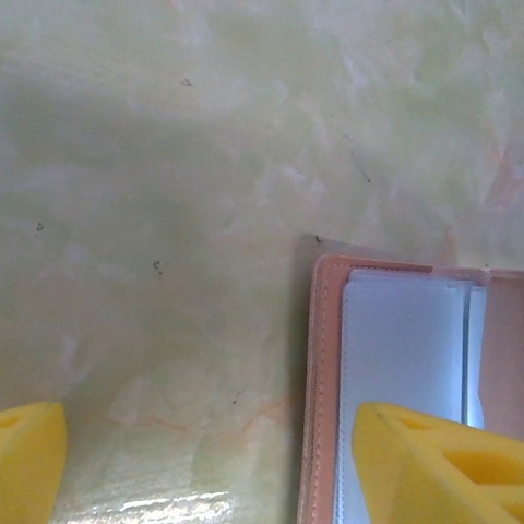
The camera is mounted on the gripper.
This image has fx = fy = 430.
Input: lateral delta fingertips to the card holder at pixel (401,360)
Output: Right by 6.2 centimeters.
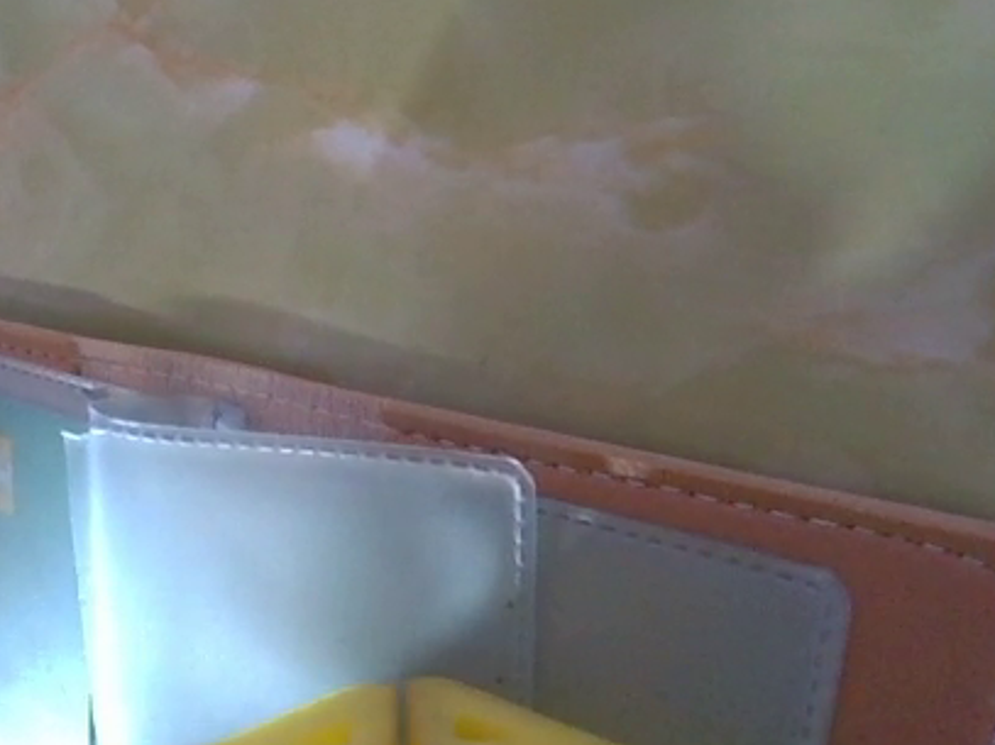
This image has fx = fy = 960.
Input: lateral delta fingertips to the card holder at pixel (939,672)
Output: Right by 4.3 centimeters.
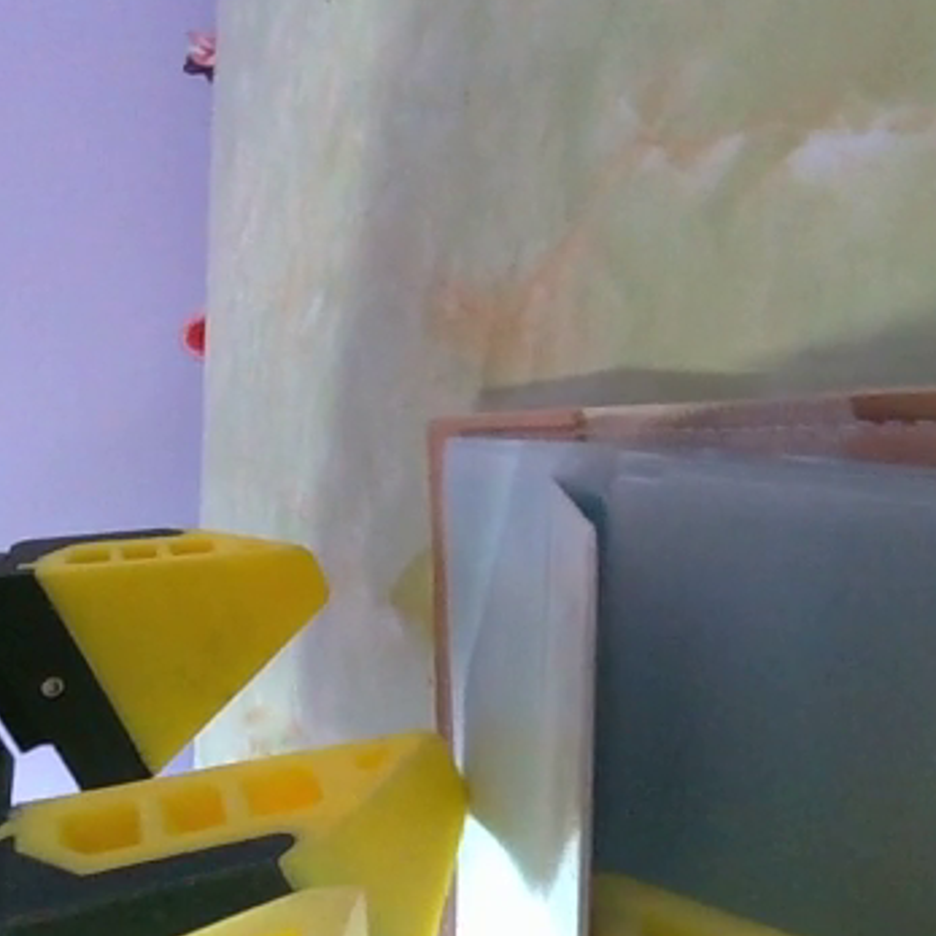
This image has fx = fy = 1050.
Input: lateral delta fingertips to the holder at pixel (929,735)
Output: Right by 3.3 centimeters.
